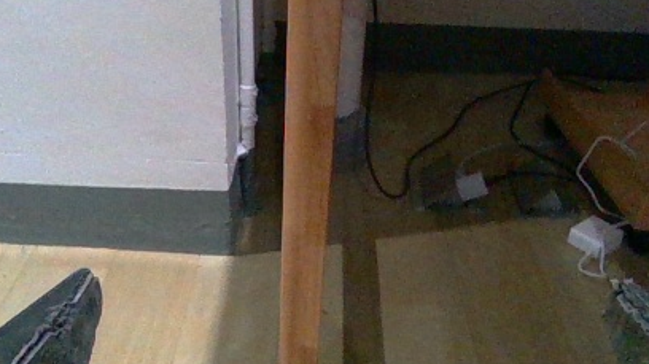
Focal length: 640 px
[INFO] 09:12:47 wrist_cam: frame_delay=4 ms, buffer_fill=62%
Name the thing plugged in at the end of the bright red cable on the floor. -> No cable there is red; they're black and white.
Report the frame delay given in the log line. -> The frame delay is 4 ms.
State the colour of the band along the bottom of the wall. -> The band along the bottom of the wall is dark grey.
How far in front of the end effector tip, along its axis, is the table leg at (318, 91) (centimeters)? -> 34.5
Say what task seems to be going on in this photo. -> No clear task is under way; the open gripper is just facing a floor area with cables and a wooden post.
